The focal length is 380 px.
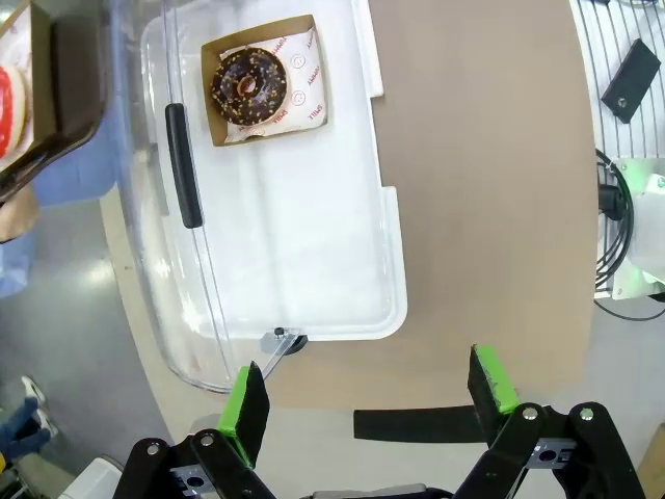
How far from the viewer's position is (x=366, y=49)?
36.1cm

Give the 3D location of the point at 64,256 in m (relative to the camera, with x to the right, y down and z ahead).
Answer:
(-1.469, 0.012, 1.715)

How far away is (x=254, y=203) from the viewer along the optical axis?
1.502 ft

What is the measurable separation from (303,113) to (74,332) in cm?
218.8

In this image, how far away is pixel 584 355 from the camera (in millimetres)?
421

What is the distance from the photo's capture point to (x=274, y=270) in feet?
1.558

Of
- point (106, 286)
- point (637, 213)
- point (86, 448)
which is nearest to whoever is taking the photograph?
point (637, 213)

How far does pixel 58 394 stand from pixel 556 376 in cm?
301.8

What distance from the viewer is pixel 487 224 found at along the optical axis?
40.9cm

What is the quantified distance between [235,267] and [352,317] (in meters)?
0.166

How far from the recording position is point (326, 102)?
0.397 m

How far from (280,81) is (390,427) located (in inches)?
45.25

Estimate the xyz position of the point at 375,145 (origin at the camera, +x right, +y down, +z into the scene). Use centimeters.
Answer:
(4.8, -11.9, 39.8)

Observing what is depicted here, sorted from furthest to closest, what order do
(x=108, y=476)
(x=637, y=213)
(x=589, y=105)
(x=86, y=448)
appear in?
1. (x=86, y=448)
2. (x=108, y=476)
3. (x=637, y=213)
4. (x=589, y=105)

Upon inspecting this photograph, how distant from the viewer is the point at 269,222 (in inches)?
18.13

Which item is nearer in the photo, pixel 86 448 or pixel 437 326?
pixel 437 326

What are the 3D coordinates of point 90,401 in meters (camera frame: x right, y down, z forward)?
(-1.606, 0.985, 2.019)

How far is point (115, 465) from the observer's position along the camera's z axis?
2.182m

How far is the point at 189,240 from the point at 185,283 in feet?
0.199

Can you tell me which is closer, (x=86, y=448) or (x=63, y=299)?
(x=63, y=299)

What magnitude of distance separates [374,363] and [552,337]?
0.790 ft

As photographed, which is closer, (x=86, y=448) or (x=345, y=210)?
(x=345, y=210)

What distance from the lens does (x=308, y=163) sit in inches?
16.95
